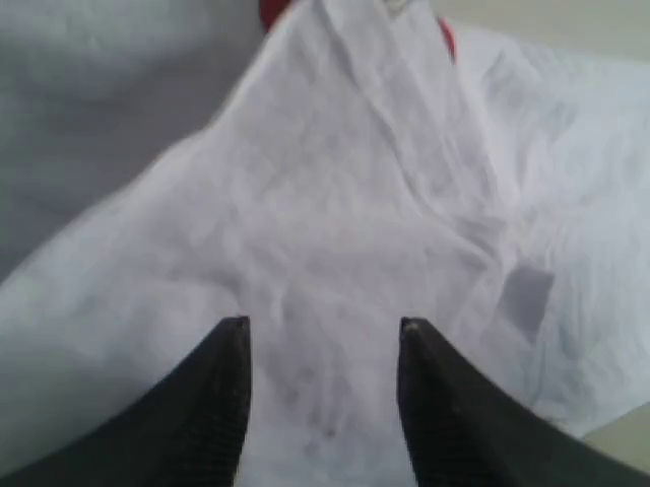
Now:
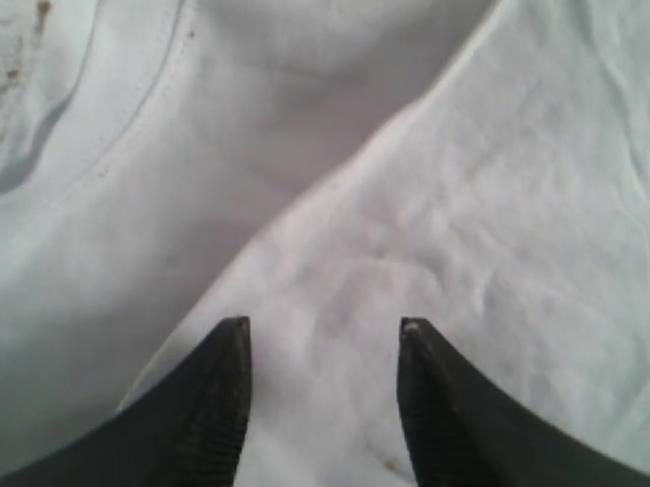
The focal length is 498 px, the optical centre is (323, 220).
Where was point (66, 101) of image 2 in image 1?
out of view
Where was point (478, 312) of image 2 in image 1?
[277, 325]
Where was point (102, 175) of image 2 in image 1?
out of view
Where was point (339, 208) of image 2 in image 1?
[125, 232]
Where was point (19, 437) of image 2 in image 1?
out of view
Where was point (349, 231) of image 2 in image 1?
[137, 255]
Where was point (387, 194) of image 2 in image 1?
[178, 216]
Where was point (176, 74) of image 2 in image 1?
out of view
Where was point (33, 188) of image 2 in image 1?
out of view
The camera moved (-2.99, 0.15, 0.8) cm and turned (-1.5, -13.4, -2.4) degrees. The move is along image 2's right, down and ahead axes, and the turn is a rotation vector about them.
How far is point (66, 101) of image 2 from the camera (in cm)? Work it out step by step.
In image 1: out of view, so can't triangulate
Estimated depth ≈ 13.6 cm
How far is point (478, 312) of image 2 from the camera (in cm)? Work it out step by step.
In image 1: (277, 325)
Lens distortion: small
Without the rotation = (277, 325) rotated by (1.5, 13.4, 2.4) degrees = (390, 312)
Parallax in x = 390 - 478 = -88 px
Pixels from centre = 390 - 323 = 67 px
Depth = (focal length · move right - pixels from centre · move ahead) / parallax = (498 · (-2.99) - 67 · 0.8) / (-88) = (-1489.02 - 53.6) / (-88) = -1542.62 / (-88) = 17.5 cm
